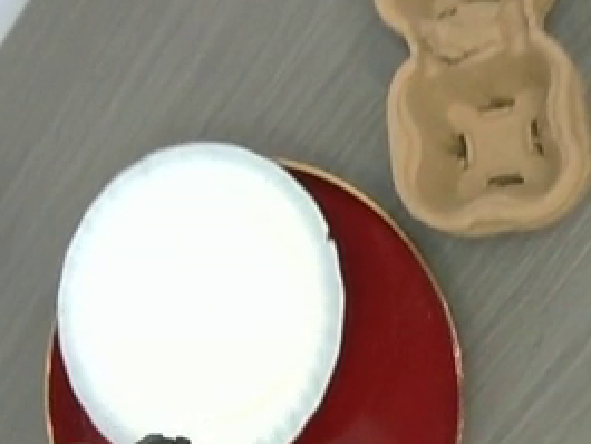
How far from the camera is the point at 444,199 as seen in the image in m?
0.49

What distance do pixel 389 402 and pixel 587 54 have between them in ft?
0.78

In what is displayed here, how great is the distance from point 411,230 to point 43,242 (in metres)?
0.28

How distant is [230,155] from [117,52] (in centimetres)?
15.5

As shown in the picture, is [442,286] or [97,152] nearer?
[442,286]

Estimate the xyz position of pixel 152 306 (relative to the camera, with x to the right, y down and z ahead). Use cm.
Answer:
(-9.3, 5.7, 59.6)

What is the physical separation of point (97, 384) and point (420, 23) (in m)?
0.31

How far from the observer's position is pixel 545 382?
19.51 inches

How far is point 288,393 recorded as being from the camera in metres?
0.53

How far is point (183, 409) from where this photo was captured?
1.868 feet

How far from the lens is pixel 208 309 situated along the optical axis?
0.58 m

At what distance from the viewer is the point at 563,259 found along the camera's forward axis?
1.642ft

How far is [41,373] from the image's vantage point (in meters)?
0.66

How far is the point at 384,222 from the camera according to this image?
53.5cm

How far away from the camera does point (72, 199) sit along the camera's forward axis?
668 millimetres

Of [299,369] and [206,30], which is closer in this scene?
[299,369]

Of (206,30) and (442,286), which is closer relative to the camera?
(442,286)

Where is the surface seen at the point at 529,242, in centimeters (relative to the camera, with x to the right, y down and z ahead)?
(13.9, 1.1, 51.1)

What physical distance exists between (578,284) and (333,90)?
203 mm

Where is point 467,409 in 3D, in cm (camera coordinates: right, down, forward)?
(10.3, 11.3, 51.5)

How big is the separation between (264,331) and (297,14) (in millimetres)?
209
